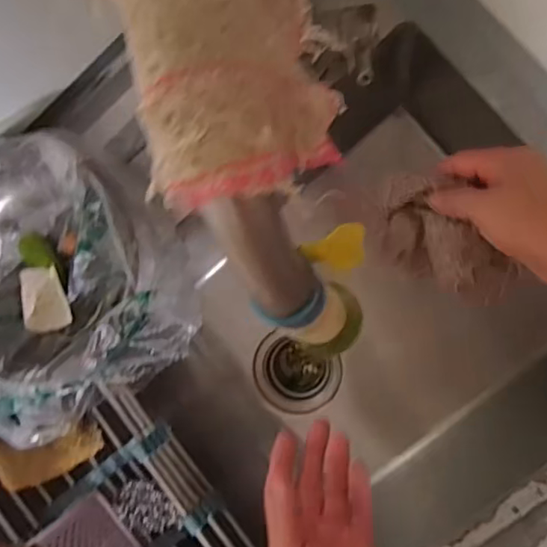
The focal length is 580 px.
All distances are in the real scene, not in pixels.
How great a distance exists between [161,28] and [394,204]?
0.321m

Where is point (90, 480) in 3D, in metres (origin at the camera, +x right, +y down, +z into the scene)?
(-0.200, 0.227, 0.632)

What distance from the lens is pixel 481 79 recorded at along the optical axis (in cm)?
46.7

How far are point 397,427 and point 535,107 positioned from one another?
0.505 meters

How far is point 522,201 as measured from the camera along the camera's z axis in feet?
1.233

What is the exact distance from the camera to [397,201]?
44.1 cm

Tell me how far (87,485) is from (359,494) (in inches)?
13.75

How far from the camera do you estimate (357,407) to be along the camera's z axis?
833 mm

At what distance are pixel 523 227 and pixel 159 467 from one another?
1.290 ft

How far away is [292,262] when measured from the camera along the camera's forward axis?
20.1 centimetres

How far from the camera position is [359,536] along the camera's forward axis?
42.3 cm

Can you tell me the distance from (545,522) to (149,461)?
1.141 feet

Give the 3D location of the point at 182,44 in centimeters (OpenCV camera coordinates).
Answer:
(-2.3, -5.7, 14.4)

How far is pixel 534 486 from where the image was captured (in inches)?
18.49

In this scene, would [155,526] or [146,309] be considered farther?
[155,526]

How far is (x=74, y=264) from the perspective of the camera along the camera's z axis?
50.0 cm

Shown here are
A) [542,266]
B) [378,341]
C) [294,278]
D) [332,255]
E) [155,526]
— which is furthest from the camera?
[378,341]

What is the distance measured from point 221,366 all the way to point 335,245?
2.255 feet

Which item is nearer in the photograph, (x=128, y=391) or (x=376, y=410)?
(x=128, y=391)

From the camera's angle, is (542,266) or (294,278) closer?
(294,278)

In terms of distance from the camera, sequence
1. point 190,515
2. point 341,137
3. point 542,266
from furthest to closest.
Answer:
1. point 341,137
2. point 190,515
3. point 542,266

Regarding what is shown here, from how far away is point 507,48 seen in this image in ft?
1.536

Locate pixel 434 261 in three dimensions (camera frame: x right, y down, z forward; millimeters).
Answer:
(124, -9, 444)
